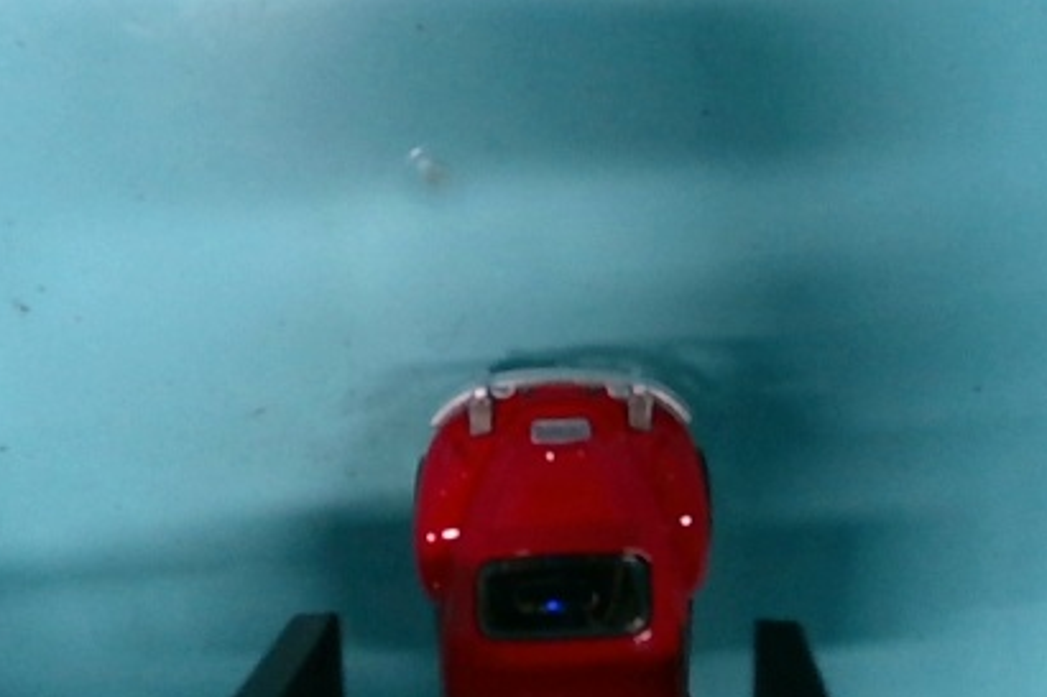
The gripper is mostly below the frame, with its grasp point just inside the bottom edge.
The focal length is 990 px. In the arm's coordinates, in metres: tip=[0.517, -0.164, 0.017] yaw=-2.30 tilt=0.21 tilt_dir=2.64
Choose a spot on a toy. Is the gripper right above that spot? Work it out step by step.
Toy: pixel (563, 675)
Spot straight below the gripper: (554, 667)
Error right in the picture: about 0.001 m
Error up in the picture: about 0.012 m
Picture right, in the arm's axes = (cos(yaw), sin(yaw)) = (cos(-2.30), sin(-2.30)) = (-0.666, -0.746)
Picture up, in the arm's axes = (-sin(yaw), cos(yaw)) = (0.746, -0.666)
Move = error right * picture right + error up * picture up = 0.001 * (-0.666, -0.746) + 0.012 * (0.746, -0.666) = (0.008, -0.009) m
New position = tip + move = (0.517, -0.164) + (0.008, -0.009) = (0.525, -0.173) m
Length of the move = sqrt(0.008^2 + (-0.009)^2) = 0.012 m
Lined up (within 0.02 m)? 0.012 < 0.02, so yes
